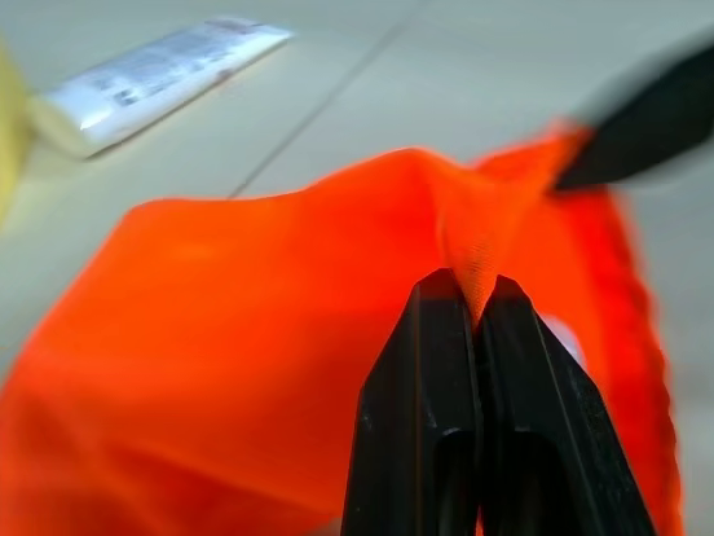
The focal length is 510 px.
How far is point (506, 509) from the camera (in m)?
0.063
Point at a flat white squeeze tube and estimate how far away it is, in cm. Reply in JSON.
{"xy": [153, 70], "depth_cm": 28.1}
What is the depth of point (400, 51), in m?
0.343
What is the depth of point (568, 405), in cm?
6.3
